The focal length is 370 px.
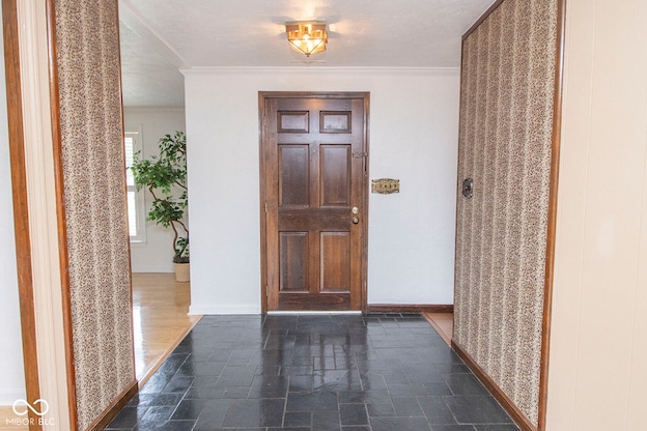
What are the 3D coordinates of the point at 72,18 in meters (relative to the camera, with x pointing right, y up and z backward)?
(-1.10, 0.87, -1.63)

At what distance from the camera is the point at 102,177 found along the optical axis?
1.85 m

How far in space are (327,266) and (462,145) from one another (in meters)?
1.68

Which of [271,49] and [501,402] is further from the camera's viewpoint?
[271,49]

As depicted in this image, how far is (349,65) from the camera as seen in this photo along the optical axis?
11.0ft

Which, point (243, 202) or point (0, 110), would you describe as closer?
point (0, 110)

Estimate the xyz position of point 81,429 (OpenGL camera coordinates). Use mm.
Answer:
(-1104, -976, -1694)

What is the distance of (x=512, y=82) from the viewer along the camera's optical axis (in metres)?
1.93

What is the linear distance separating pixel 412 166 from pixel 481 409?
214 centimetres

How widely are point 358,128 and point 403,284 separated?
1.56 metres

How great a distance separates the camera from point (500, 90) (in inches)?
81.4

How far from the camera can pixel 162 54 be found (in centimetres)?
299

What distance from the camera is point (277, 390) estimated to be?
7.30 feet

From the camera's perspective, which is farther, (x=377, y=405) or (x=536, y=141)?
(x=377, y=405)

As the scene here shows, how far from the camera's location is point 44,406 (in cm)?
153

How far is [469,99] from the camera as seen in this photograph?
8.33 feet

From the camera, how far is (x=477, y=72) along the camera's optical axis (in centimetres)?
240

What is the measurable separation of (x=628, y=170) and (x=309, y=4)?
1.86 meters

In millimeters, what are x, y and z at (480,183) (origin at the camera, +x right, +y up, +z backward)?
(997, 201, -2340)

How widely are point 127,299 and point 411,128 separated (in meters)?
2.71

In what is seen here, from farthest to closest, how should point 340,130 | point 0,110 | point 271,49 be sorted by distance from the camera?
point 340,130 → point 271,49 → point 0,110

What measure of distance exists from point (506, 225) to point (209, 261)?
2.64 m

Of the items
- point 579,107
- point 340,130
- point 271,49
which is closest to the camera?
point 579,107
